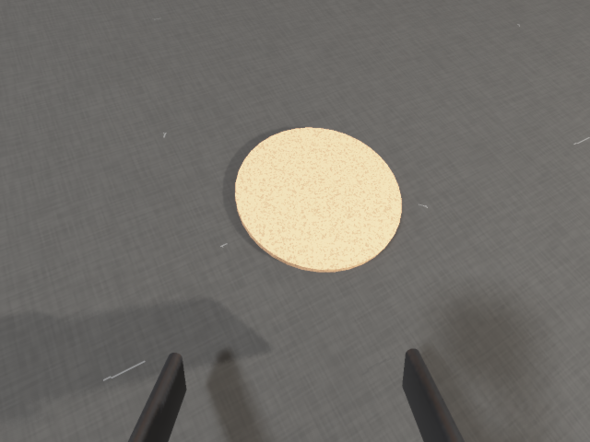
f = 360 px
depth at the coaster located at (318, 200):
0.217 m.
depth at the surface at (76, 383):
0.161 m.
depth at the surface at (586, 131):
0.279 m.
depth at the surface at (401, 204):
0.222 m.
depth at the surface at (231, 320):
0.181 m.
